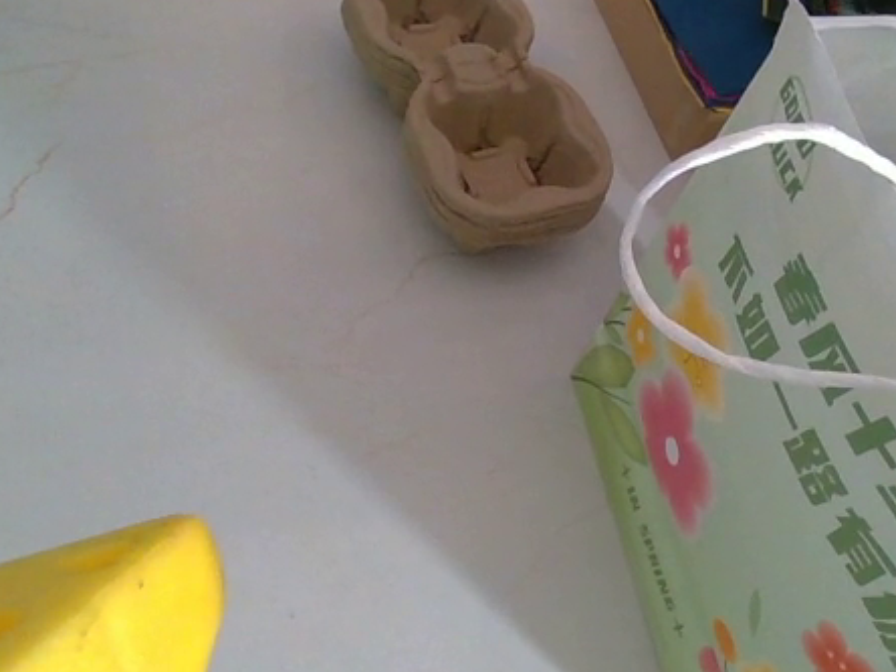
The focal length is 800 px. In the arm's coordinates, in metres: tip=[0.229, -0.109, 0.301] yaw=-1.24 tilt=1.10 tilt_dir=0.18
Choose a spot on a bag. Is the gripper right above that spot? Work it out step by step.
Bag: at (810, 442)
Where the gripper would land: below the picture
Offset right in the picture ≈ 0.108 m
Offset up in the picture ≈ 0.068 m
Picture right, in the arm's axes = (cos(yaw), sin(yaw)) = (cos(-1.24), sin(-1.24)) = (0.325, -0.946)
Picture up, in the arm's axes = (-sin(yaw), cos(yaw)) = (0.946, 0.325)
Move = offset right · picture right + offset up · picture up = 0.108 · (0.325, -0.946) + 0.068 · (0.946, 0.325) = (0.099, -0.080) m
Goal = tip + move = (0.229, -0.109) + (0.099, -0.080) = (0.328, -0.189) m
Distance to move = √(0.099² + (-0.080)²) = 0.127 m
Lined up (within 0.02 m)? 0.127 ≥ 0.02, so no
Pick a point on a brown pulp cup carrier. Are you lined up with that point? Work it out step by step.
Brown pulp cup carrier: at (477, 99)
Where the gripper would land: below the picture
Offset right in the picture ≈ 0.019 m
Offset up in the picture ≈ 0.314 m
Picture right, in the arm's axes = (cos(yaw), sin(yaw)) = (cos(-1.24), sin(-1.24)) = (0.325, -0.946)
Picture up, in the arm's axes = (-sin(yaw), cos(yaw)) = (0.946, 0.325)
Move = offset right · picture right + offset up · picture up = 0.019 · (0.325, -0.946) + 0.314 · (0.946, 0.325) = (0.303, 0.084) m
Goal = tip + move = (0.229, -0.109) + (0.303, 0.084) = (0.532, -0.025) m
Distance to move = √(0.303² + 0.084²) = 0.314 m
Lined up (within 0.02 m)? 0.314 ≥ 0.02, so no
